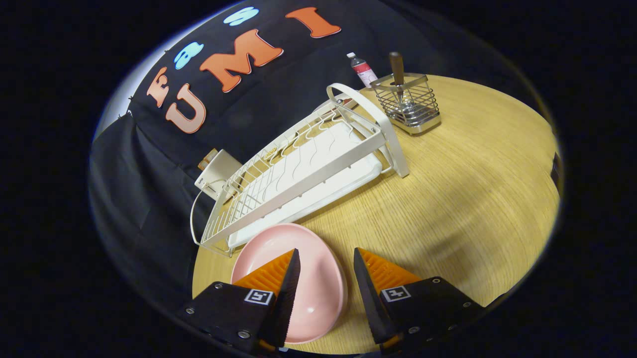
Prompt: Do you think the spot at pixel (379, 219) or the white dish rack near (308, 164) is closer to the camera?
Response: the spot at pixel (379, 219)

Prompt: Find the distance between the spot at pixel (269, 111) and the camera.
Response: 66.4 centimeters

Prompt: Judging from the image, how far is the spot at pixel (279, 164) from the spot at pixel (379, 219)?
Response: 33.6 centimeters

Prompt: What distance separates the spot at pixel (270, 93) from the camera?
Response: 60.2 centimeters

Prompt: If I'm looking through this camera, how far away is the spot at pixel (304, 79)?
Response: 57.1 centimeters

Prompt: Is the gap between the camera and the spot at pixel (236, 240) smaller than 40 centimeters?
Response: yes

